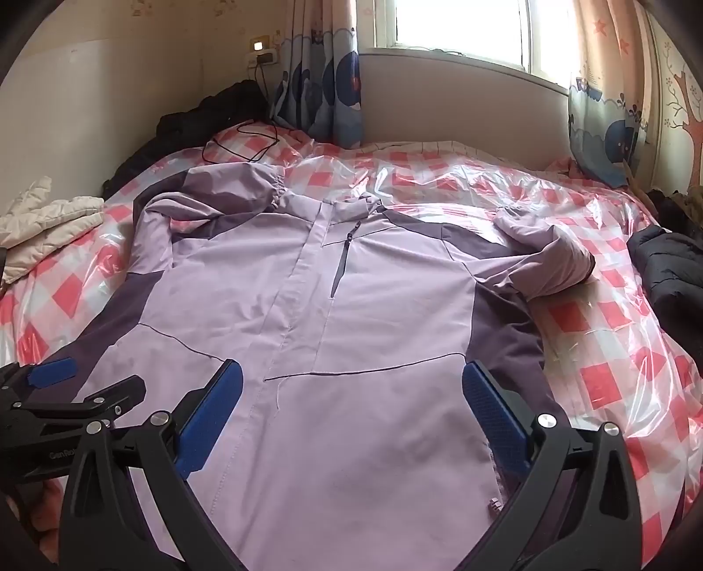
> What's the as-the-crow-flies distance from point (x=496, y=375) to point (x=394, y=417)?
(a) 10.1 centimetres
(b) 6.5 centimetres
a
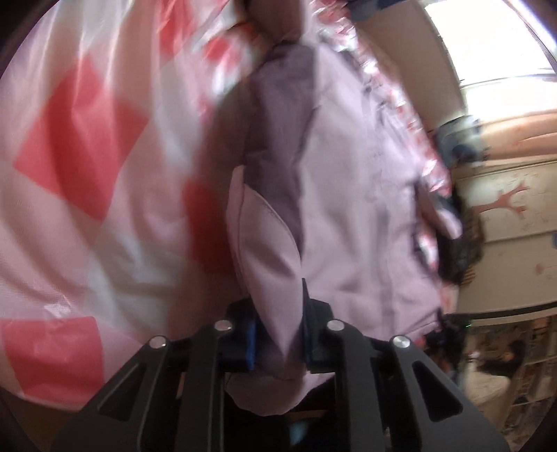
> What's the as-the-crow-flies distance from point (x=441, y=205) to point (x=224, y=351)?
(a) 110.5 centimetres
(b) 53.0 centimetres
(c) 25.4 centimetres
a
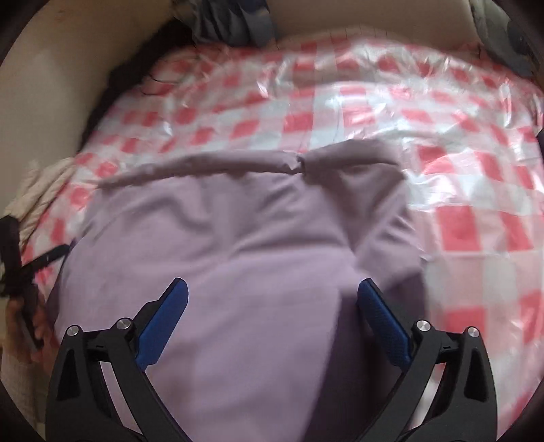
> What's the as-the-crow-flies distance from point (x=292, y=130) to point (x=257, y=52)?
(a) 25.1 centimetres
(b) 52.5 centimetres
b
